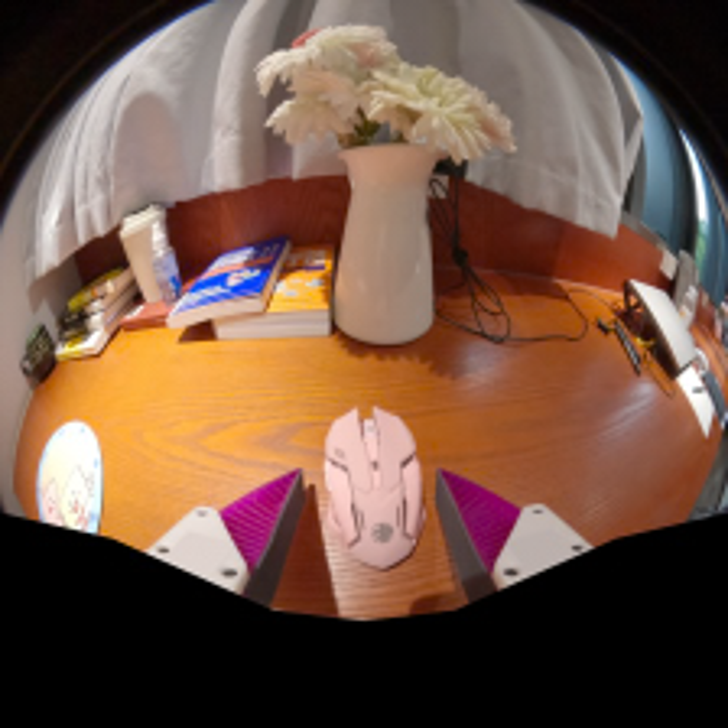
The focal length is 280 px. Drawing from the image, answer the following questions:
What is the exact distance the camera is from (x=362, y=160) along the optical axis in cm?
20.6

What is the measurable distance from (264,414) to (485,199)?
0.489 metres

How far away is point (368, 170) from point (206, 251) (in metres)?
0.383

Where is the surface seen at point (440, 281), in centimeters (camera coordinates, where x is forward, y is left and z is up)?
(46.1, -12.9, 14.0)

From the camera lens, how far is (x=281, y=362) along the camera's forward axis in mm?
307

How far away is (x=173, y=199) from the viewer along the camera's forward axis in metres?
0.318

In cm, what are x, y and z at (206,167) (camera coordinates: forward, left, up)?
(32.1, 25.8, 31.8)

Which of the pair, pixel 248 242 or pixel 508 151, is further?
pixel 248 242

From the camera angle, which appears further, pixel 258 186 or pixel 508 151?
pixel 258 186

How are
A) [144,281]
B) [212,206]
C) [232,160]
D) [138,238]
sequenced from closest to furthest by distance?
[232,160]
[138,238]
[144,281]
[212,206]

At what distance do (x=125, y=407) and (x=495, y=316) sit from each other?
51.5cm

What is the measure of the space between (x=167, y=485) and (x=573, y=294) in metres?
0.737

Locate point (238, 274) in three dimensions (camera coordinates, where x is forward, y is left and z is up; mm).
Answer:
(352, 173, 122)

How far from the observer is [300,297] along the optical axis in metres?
0.339

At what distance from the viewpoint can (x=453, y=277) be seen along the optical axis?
47.5cm

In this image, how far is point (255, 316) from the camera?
317 millimetres

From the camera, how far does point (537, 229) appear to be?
0.447 meters

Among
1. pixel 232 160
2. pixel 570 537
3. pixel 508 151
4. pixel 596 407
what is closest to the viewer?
pixel 570 537

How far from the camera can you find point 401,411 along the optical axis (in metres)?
0.260

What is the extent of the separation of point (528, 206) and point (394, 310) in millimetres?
242

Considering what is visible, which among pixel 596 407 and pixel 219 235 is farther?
pixel 219 235

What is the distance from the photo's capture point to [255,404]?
0.859ft

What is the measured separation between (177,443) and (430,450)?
9.27 inches
